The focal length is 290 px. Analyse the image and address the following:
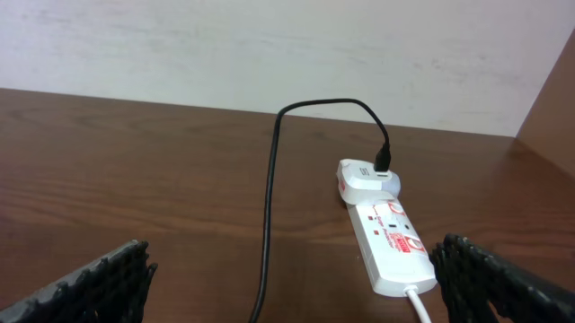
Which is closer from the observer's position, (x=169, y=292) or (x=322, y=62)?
(x=169, y=292)

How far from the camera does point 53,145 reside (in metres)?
0.43

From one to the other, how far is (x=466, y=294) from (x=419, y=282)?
0.684ft

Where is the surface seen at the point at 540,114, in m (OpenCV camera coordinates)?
(0.528, -0.095, 0.596)

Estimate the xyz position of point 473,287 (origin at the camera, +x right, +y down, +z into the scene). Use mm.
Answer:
(52, 35, 79)

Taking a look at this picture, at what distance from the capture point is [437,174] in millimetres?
463

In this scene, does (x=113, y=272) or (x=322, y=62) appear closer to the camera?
(x=113, y=272)

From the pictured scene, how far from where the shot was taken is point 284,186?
398mm

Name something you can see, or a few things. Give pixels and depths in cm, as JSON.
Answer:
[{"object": "white adapter", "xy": [367, 178], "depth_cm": 33.8}, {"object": "socket", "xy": [387, 234], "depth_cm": 30.8}]

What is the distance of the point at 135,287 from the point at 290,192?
30.5 centimetres

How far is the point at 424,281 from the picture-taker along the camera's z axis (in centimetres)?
26.7

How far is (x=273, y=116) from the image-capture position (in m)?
0.59

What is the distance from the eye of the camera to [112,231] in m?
0.30

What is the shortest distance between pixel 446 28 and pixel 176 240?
577 millimetres

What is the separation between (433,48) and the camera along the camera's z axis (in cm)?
55.4

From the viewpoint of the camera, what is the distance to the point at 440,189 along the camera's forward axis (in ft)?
1.41

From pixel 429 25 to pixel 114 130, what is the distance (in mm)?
588

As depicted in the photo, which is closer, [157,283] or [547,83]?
[157,283]
